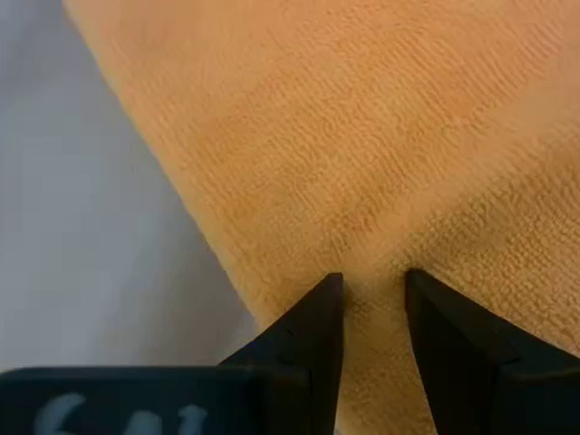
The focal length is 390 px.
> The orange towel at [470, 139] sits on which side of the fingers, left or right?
right
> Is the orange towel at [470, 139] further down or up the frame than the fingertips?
up
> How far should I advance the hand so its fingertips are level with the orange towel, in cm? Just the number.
1.1
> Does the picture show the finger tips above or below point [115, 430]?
above
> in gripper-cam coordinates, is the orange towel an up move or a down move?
up
